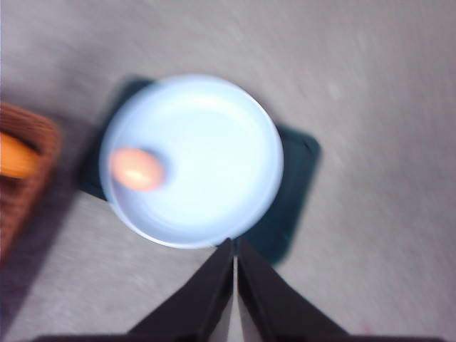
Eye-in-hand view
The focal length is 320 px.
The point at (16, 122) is 5.2 cm above the table.
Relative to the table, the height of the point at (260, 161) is 1.9 cm.
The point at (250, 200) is 2.0 cm above the table.
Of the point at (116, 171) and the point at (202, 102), the point at (202, 102) is lower.
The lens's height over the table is 36.7 cm.
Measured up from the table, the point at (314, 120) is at 0.0 cm.
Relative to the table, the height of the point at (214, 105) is 1.8 cm.
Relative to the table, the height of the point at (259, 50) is 0.0 cm.
